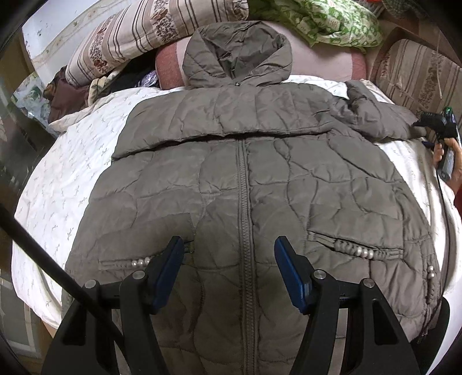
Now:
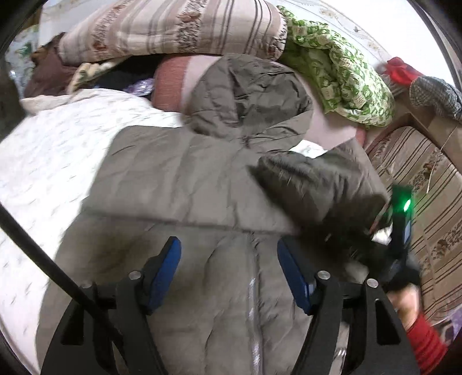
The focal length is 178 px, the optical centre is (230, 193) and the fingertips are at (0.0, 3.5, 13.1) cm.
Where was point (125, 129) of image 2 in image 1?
[136, 105]
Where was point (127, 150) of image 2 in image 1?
[139, 114]
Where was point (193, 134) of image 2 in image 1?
[189, 90]
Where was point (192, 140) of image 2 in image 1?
[188, 94]
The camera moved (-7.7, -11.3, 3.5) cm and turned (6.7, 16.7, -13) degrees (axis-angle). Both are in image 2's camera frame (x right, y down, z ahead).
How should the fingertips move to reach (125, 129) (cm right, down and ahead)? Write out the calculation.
In image 1: (136, 105)
Lens distortion: too large to triangulate
Estimated depth ≈ 25.7 cm
Right of the camera ≈ -18.4 cm
Down from the camera ≈ -11.2 cm
Offset = (right, down, depth) - fingertips = (-18.4, -11.2, 25.7) - (0.0, 3.5, 13.1) = (-18.4, -14.7, 12.6) cm
Would closing now pinch that exact spot? no
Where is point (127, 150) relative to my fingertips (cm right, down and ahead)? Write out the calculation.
In image 1: (139, 114)
Lens distortion: too large to triangulate
Estimated depth ≈ 22.9 cm
Right of the camera ≈ -15.4 cm
Down from the camera ≈ -6.4 cm
Offset = (right, down, depth) - fingertips = (-15.4, -6.4, 22.9) - (0.0, 3.5, 13.1) = (-15.4, -9.9, 9.8) cm
Would closing now pinch that exact spot? no
